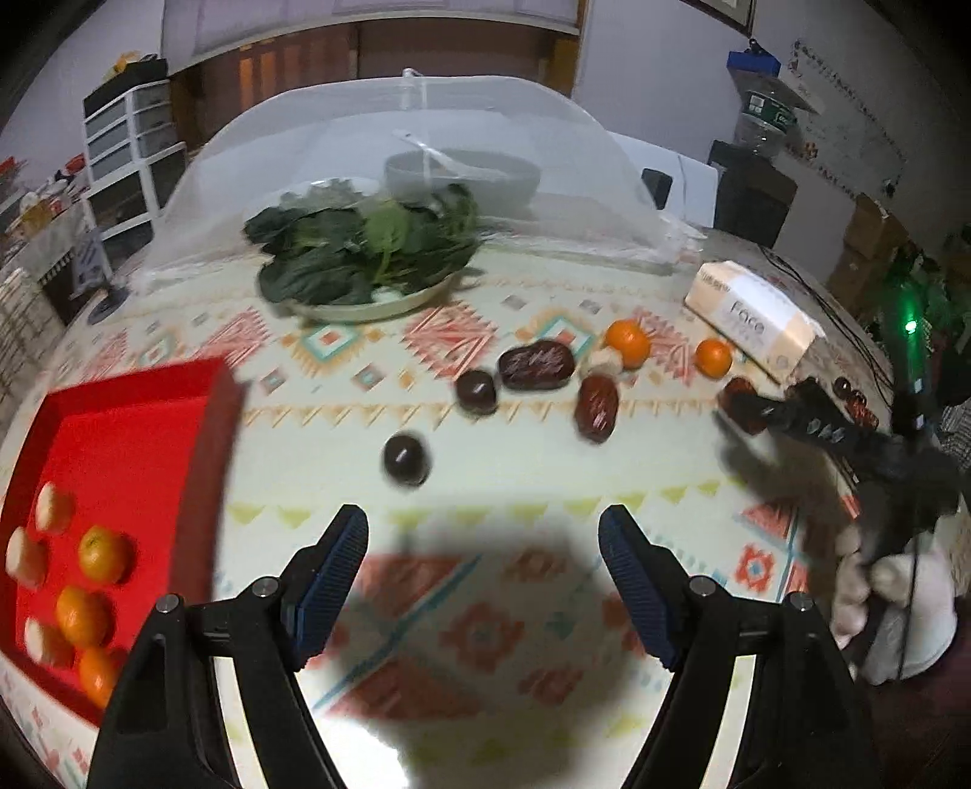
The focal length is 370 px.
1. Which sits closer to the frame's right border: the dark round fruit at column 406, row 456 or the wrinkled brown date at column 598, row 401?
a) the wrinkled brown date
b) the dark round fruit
a)
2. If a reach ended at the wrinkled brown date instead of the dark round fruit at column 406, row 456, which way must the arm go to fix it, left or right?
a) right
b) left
b)
